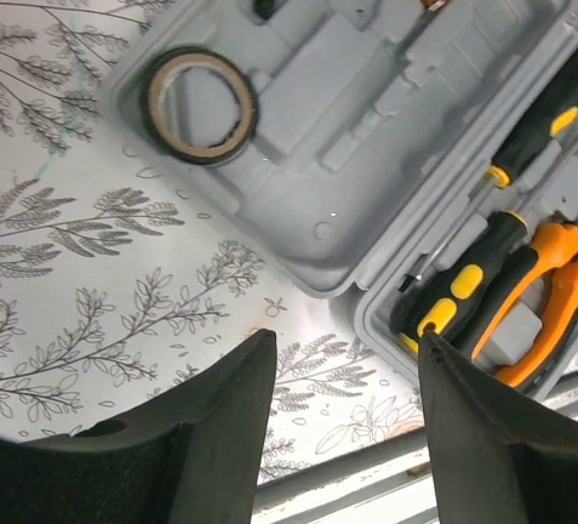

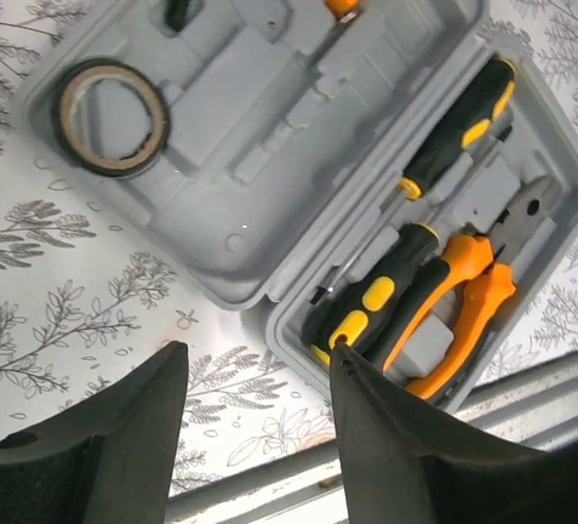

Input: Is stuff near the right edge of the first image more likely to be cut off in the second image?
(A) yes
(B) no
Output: (B) no
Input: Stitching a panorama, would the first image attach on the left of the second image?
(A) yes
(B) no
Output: (A) yes
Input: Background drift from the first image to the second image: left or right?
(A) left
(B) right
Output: (A) left
